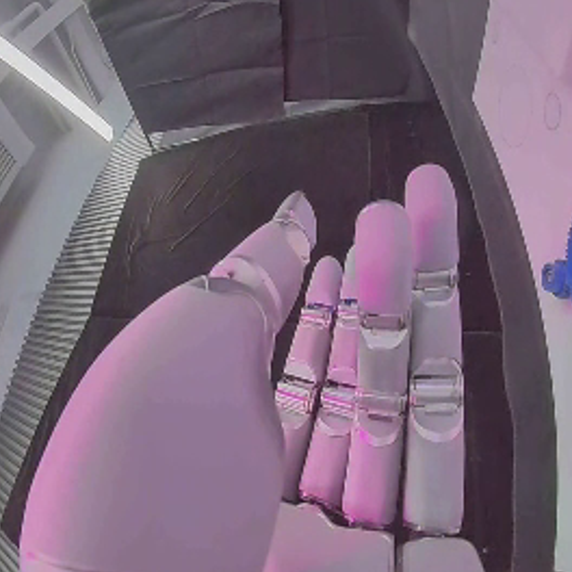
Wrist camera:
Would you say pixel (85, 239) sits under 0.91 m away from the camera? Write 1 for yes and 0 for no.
0

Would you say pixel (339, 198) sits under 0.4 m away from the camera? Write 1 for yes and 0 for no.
0

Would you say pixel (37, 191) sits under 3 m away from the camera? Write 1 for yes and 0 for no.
1

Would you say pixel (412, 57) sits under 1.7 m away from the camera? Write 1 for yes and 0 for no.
1

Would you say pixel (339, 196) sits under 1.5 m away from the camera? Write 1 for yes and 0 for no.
1

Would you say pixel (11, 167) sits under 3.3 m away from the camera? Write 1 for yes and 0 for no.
1

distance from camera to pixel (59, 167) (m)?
About 1.68 m

